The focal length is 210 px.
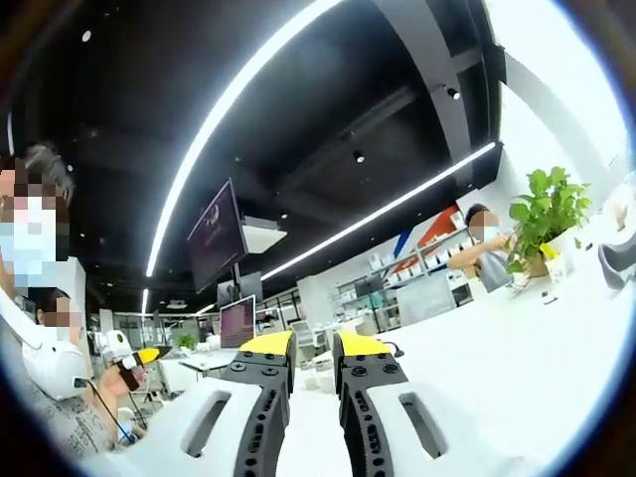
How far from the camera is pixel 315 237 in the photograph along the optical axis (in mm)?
4922

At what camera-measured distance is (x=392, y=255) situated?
558.2 cm

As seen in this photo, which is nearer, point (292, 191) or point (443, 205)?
point (292, 191)

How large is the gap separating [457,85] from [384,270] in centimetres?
478.2

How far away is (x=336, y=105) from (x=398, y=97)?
0.858 meters

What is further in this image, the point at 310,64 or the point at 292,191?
the point at 292,191

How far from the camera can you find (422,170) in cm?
358.1

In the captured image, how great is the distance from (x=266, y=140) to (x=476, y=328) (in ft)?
8.854

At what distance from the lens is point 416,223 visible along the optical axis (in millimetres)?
5400

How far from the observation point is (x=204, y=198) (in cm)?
290.4

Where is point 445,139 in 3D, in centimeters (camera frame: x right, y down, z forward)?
(228.6, -174.4, 288.7)

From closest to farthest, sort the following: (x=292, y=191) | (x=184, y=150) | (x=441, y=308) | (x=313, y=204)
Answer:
(x=441, y=308), (x=184, y=150), (x=292, y=191), (x=313, y=204)

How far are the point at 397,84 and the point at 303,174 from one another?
190.9 centimetres

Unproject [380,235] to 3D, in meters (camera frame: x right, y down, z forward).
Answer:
(1.753, -0.088, 5.584)

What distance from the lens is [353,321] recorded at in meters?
3.795

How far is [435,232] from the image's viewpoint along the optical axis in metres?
4.781

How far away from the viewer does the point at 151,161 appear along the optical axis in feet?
6.354

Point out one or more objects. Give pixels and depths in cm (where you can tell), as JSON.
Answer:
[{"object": "hanging monitor", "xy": [214, 238], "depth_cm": 90.4}, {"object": "plant", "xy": [547, 214]}]
